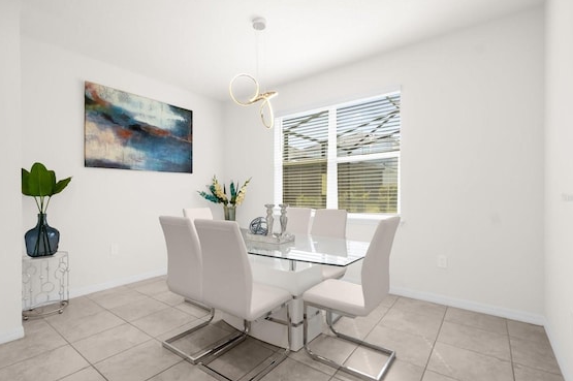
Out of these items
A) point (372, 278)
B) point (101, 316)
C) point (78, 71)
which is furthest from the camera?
point (78, 71)

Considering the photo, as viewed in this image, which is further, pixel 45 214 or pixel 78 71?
pixel 78 71

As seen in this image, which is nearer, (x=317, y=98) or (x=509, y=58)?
(x=509, y=58)

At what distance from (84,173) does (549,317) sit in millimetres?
4708

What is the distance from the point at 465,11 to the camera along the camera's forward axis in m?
2.73

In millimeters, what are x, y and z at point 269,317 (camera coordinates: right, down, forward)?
(-132, 972, 2176)

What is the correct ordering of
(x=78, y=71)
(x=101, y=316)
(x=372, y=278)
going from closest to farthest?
(x=372, y=278) → (x=101, y=316) → (x=78, y=71)

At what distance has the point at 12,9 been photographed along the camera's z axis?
2.25m

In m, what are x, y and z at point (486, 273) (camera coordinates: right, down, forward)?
(1.91, 0.80, 2.86)

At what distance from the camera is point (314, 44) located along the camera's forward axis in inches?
127

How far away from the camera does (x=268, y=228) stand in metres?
2.58

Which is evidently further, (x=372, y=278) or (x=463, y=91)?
(x=463, y=91)

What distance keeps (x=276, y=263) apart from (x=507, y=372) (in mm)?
1685

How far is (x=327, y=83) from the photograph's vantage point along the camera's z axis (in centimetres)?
394

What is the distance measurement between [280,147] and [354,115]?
1.25m

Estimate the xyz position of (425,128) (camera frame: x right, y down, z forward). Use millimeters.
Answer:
(1485, -661, 3207)

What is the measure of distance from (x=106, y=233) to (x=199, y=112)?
233cm

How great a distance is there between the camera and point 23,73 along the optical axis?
2815mm

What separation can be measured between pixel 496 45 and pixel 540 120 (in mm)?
807

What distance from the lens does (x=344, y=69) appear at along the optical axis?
3.79 m

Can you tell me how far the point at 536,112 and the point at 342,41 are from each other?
1899mm

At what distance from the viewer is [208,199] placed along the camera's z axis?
459 cm

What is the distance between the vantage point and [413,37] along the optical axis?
10.3ft
